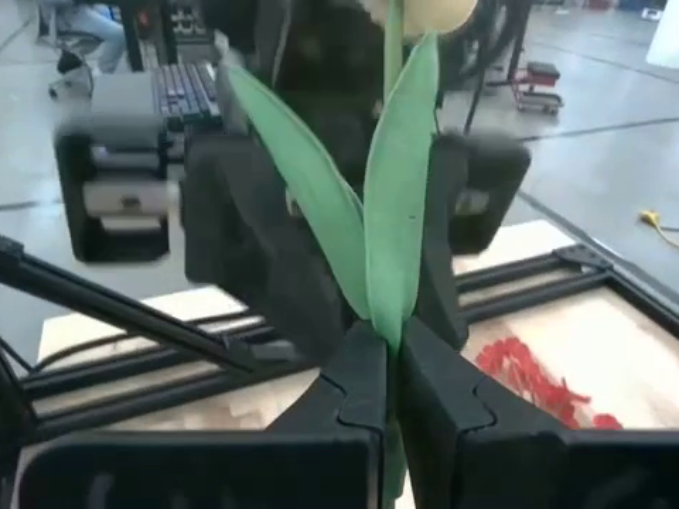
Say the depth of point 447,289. 14.8 cm
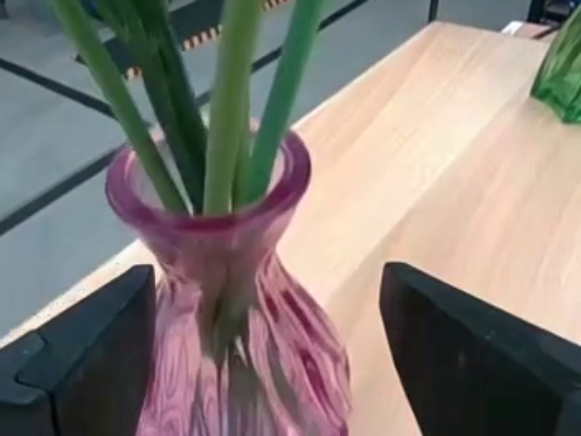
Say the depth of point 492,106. 31.5 cm
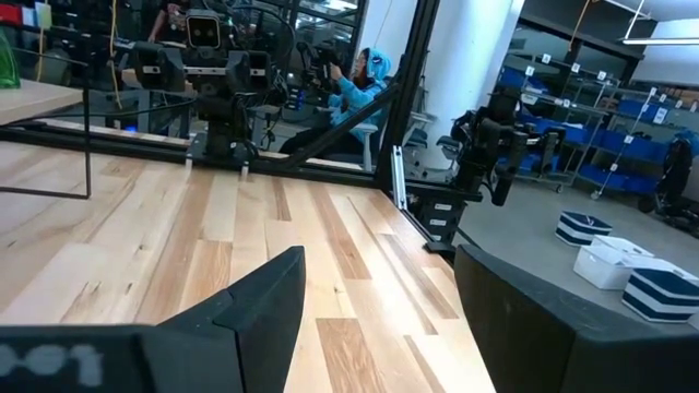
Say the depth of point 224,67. 53.3 cm
